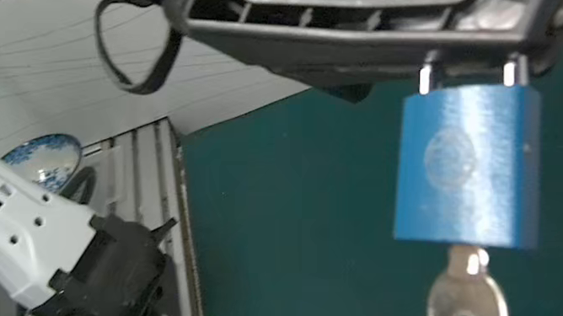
Operator: Which border of the image, left or right, is nearer to the blue padlock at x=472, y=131?
[a] left
[b] right
Robot: [b]
Operator: Which of the blue padlock or the small silver key at x=466, y=313 has the larger y coordinate if y increases downward in the image?
[a] the blue padlock
[b] the small silver key
Robot: [b]
